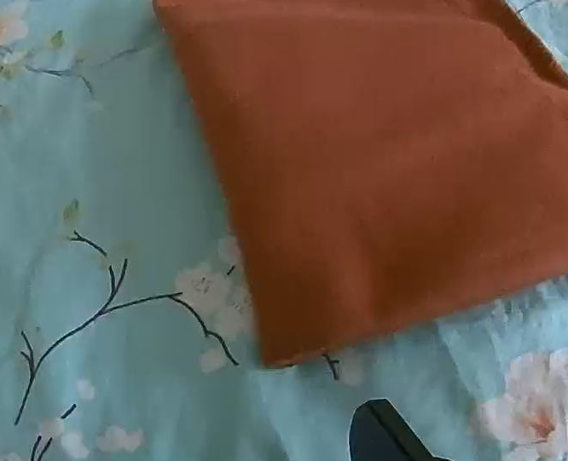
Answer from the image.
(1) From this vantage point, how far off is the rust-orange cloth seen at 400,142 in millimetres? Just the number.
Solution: 253
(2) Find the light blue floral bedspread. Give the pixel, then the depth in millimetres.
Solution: 16,227, 271 mm
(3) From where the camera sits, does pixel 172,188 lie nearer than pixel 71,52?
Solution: yes
